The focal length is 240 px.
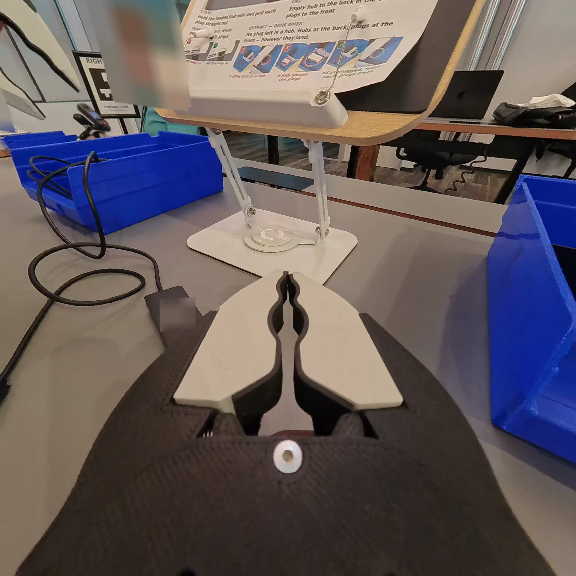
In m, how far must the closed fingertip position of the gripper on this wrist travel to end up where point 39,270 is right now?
0.362

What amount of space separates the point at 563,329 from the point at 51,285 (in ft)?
1.467

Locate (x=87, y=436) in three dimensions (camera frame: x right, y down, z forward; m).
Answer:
(-0.137, 0.101, 0.164)

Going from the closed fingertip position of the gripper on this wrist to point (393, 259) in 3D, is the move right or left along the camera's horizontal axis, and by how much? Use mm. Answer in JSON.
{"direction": "right", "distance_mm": 145}

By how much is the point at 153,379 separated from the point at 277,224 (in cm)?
36.0

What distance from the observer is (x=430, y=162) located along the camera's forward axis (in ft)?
6.782

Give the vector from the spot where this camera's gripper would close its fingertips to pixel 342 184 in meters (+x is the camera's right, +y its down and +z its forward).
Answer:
(0.132, -0.244, 0.443)

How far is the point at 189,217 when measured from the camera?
439 mm

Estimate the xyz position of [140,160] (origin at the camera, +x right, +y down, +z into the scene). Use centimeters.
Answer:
(-22.9, -19.9, 37.5)

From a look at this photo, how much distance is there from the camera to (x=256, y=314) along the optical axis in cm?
9.5

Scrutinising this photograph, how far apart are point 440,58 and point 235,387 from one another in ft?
0.820

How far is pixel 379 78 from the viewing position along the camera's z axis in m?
0.167

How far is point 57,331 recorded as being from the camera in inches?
9.20

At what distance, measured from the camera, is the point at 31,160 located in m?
0.380

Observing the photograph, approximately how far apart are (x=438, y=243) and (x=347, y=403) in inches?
15.08

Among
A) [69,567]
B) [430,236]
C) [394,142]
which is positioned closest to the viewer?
[69,567]

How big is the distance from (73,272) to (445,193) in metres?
3.522

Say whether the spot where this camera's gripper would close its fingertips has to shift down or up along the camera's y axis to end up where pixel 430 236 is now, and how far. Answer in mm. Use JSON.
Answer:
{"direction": "up", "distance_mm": 74}

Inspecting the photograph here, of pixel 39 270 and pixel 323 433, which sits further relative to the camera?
pixel 39 270

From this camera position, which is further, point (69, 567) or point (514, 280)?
point (514, 280)

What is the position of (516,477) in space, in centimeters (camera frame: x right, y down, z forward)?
(13.9, 11.6, 14.7)

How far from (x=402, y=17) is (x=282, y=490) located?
0.300 meters

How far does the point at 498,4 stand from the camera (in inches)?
103.65

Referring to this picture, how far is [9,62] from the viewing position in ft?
10.619

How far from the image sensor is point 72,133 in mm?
3903

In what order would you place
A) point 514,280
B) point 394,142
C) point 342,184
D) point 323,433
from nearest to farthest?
point 323,433
point 514,280
point 342,184
point 394,142

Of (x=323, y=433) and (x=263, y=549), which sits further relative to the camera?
(x=323, y=433)
